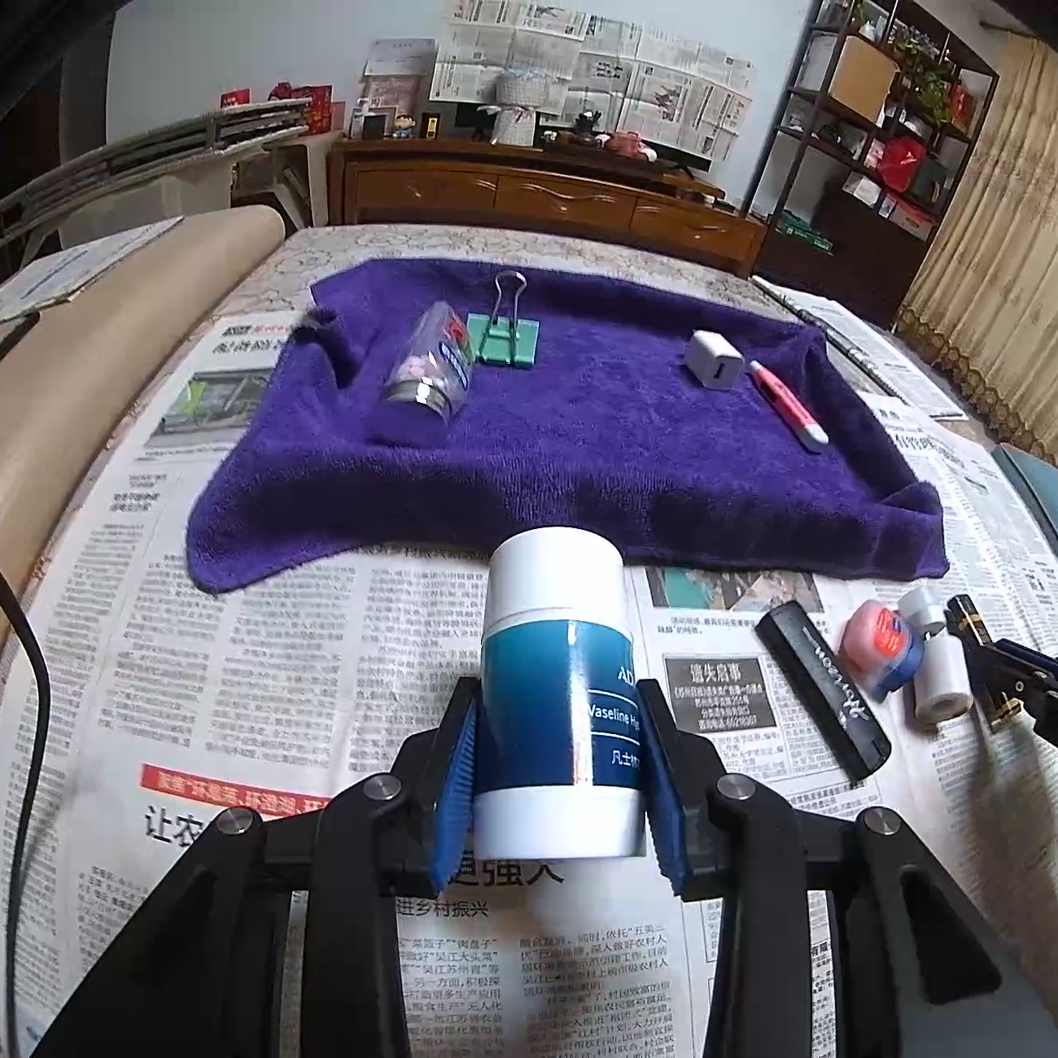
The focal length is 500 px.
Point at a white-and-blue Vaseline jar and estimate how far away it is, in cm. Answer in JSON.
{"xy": [561, 692], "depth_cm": 9.2}
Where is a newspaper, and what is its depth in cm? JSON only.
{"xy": [240, 652], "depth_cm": 14.3}
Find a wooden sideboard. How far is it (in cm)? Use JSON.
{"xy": [549, 196], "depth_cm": 157.4}
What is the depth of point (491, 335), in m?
0.256
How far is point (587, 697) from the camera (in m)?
0.092
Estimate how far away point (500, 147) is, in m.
1.384
